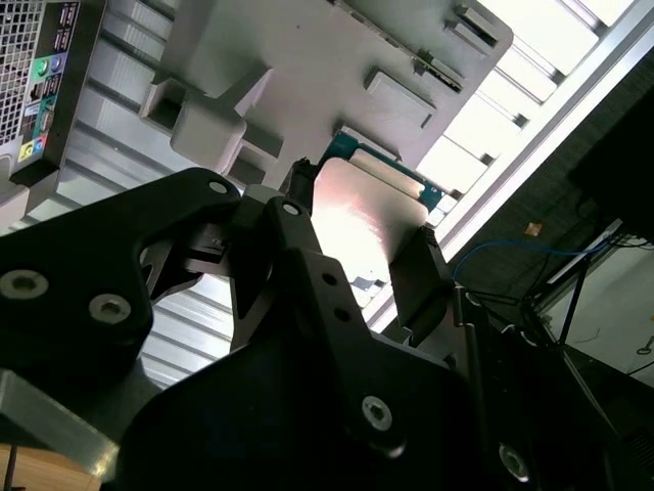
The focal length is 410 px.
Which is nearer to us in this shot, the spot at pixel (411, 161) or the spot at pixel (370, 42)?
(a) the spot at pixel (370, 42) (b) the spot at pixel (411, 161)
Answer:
(a)
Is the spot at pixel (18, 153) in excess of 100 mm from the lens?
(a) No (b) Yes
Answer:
(b)
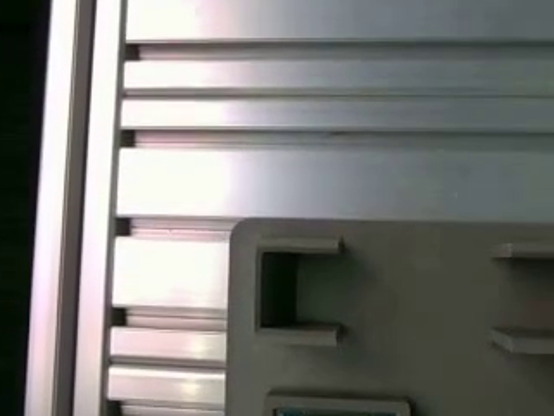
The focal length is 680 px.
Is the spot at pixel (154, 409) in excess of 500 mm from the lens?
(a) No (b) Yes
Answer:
(a)
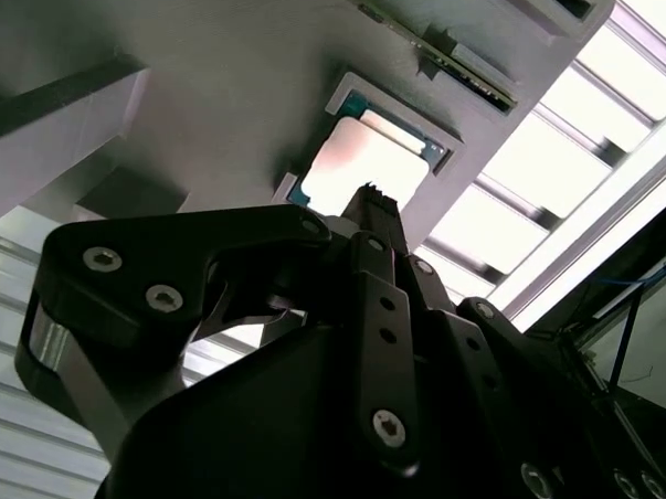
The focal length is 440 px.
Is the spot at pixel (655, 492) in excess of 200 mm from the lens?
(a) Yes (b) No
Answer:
(b)
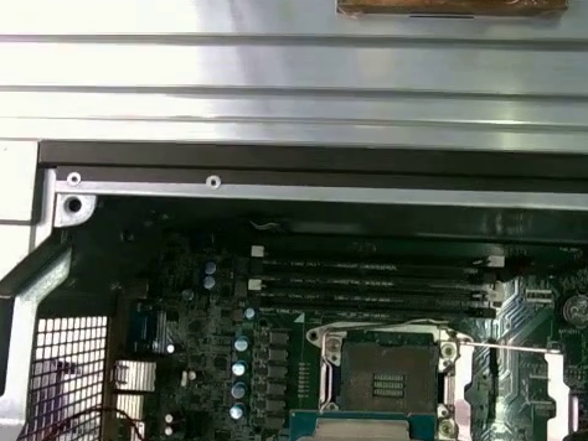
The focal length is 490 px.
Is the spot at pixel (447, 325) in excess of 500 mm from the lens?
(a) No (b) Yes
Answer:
(a)
